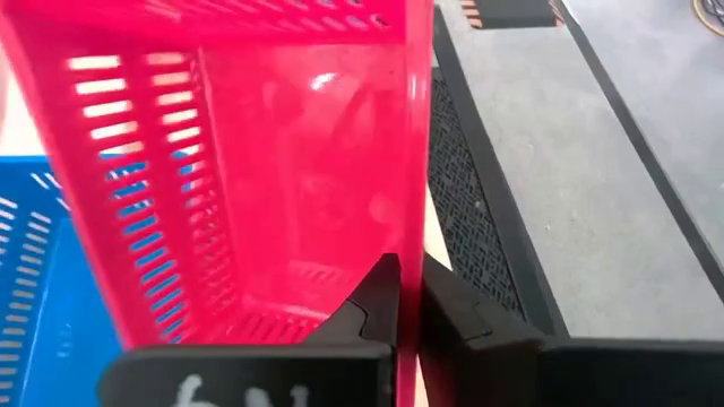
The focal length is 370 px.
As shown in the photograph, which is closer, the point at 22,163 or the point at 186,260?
the point at 186,260

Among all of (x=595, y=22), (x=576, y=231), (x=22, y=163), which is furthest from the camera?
(x=595, y=22)

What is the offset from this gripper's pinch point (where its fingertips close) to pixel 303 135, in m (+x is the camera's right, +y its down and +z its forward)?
(-0.039, -0.051, 0.059)

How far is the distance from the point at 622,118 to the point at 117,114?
6.246ft

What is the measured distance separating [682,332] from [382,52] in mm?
1570

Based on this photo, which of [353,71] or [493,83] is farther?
[493,83]

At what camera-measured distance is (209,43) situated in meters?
0.163

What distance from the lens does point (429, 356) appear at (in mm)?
78

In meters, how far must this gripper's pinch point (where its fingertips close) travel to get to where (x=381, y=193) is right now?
0.063

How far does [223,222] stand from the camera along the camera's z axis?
0.610 ft

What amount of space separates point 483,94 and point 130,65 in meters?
1.528

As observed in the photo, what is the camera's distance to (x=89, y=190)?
0.419 ft

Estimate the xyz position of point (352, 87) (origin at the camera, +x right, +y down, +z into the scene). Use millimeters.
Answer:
(-5, -50, 156)

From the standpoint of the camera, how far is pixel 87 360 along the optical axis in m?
0.219

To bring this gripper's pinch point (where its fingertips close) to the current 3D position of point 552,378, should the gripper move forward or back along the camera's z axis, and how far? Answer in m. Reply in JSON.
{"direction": "back", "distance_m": 0.074}

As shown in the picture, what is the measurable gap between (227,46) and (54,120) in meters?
0.074

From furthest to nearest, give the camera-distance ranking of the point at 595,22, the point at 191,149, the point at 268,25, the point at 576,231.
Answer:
the point at 595,22, the point at 576,231, the point at 191,149, the point at 268,25

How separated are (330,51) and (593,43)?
6.754 ft

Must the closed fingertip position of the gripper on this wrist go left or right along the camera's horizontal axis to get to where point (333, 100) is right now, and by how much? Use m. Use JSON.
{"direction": "left", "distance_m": 0.025}

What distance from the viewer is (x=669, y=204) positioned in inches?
55.78

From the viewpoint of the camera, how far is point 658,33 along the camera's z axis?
1844 mm

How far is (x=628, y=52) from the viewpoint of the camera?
1.750m

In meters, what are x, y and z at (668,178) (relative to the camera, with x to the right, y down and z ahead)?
(1.229, -0.109, 1.470)

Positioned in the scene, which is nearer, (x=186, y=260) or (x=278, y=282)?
(x=186, y=260)

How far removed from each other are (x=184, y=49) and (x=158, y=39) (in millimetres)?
13

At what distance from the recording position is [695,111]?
5.416 feet

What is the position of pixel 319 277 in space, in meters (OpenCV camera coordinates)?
(-0.023, 0.037, 0.188)
